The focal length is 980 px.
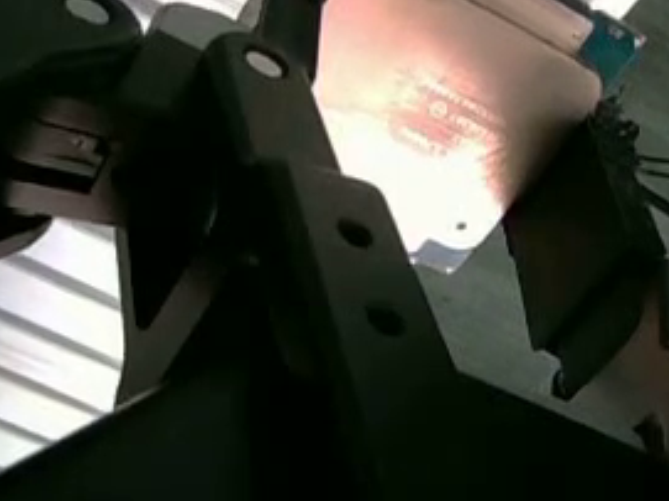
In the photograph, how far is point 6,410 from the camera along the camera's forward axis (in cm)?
55.6

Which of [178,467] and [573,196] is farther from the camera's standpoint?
[573,196]

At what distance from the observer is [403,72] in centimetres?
13.9

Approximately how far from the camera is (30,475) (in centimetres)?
6.5

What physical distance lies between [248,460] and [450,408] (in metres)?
0.015

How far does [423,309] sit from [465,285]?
1.558 meters

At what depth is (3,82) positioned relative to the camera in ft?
0.295

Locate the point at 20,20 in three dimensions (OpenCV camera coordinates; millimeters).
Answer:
(-31, -23, 97)

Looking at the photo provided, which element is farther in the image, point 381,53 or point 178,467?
point 381,53

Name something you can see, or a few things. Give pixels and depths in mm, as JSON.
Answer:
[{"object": "cpu", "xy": [430, 85], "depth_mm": 140}]

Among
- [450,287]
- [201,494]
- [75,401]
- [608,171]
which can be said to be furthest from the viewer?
[450,287]

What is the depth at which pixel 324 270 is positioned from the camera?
3.16 inches

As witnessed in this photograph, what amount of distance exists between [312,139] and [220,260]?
1.6 cm

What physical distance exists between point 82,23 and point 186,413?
48 millimetres

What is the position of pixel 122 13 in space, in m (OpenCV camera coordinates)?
(-0.023, -0.026, 0.106)

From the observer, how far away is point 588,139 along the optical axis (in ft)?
0.462

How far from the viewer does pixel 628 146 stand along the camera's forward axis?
14.2 centimetres

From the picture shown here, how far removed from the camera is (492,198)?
15.2 cm
